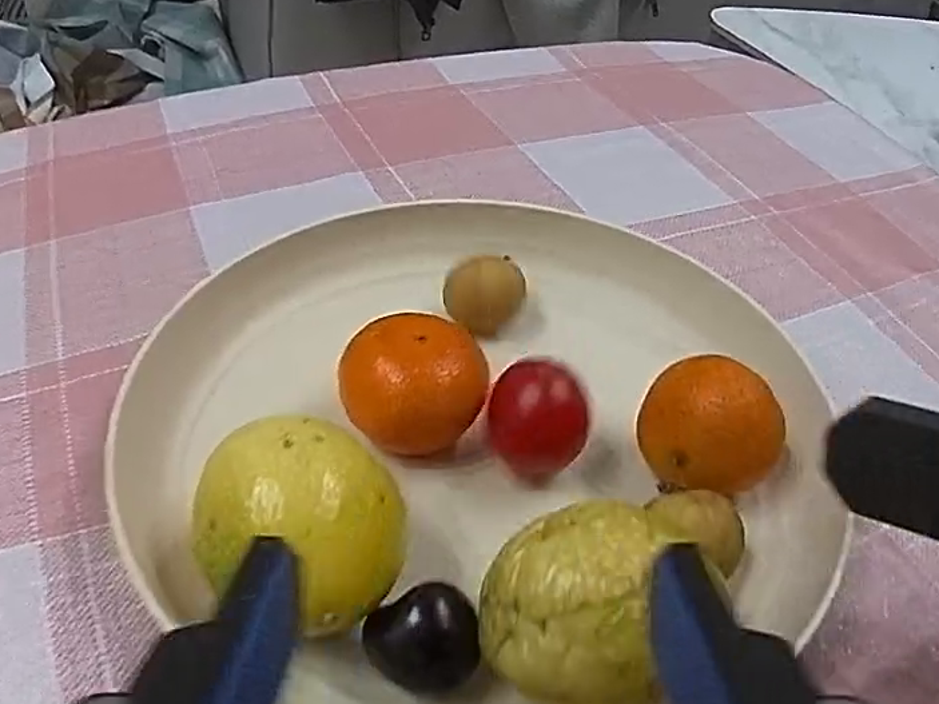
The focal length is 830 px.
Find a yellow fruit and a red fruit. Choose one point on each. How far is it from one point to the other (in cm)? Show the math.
Yellow fruit: at (310, 510), depth: about 15.8 cm
Red fruit: at (537, 417), depth: about 20.3 cm
Difference in the image plane: about 5.0 cm
Depth difference = 20.3 - 15.8 = 4.5 cm
Straight-line distance = sqrt(difference in the image plane^2 + depth difference^2) = sqrt(5.0^2 + 4.5^2) = 6.7 cm
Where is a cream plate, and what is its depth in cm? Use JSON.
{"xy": [283, 310], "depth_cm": 25.5}
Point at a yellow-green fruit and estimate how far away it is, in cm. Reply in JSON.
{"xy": [564, 611], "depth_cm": 14.7}
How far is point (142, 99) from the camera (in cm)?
125.7
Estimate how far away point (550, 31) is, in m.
1.11
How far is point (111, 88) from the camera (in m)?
1.24
